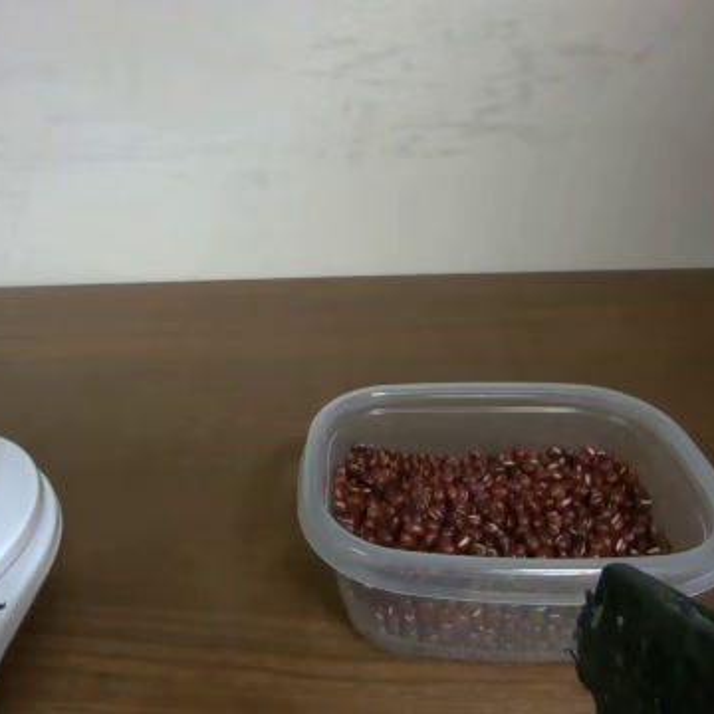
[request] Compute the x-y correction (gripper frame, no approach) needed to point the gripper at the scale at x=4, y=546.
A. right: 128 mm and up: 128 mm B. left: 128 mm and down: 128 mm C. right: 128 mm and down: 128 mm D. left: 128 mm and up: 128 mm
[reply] B. left: 128 mm and down: 128 mm
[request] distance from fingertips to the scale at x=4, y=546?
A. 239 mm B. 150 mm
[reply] A. 239 mm
